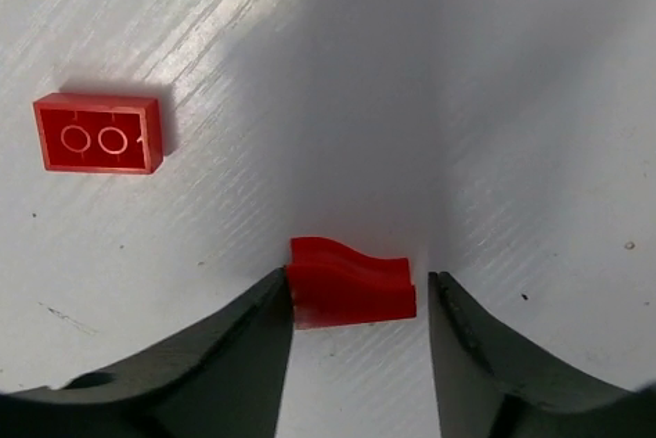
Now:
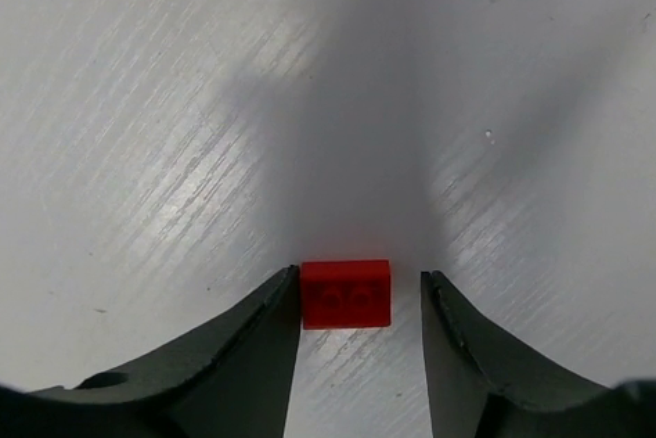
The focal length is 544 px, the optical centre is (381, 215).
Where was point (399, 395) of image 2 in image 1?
[199, 264]
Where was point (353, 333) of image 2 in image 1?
[138, 185]
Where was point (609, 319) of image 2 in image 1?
[439, 191]
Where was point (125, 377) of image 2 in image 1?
on the gripper
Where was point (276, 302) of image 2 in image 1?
on the gripper
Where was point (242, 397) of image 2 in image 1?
on the gripper
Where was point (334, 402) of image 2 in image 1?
[124, 268]
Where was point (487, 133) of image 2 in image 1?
out of view
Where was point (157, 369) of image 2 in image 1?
on the gripper
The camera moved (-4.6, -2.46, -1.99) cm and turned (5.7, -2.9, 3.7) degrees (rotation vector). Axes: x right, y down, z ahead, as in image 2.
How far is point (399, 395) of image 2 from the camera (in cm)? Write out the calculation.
In image 1: (199, 264)
Lens distortion: small
With the camera's turn undone = (199, 264) rotated by (-5.7, 2.9, -3.7) degrees = (232, 329)
Disparity in x = 232 - 399 = -167 px
Pixels from centre = 232 - 381 = -149 px
Depth = (focal length * move right - pixels from centre * move ahead) / disparity = (544 * (-4.6) - (-149) * (-1.99)) / (-167) = (-2502.4 - 296.51) / (-167) = -2798.91 / (-167) = 16.8 cm
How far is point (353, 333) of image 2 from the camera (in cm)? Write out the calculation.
In image 1: (138, 185)
Lens distortion: small
With the camera's turn undone = (138, 185) rotated by (-5.7, 2.9, -3.7) degrees = (170, 254)
Disparity in x = 170 - 353 = -183 px
Pixels from centre = 170 - 381 = -211 px
Depth = (focal length * move right - pixels from centre * move ahead) / disparity = (544 * (-4.6) - (-211) * (-1.99)) / (-183) = (-2502.4 - 419.89) / (-183) = -2922.29 / (-183) = 16.0 cm
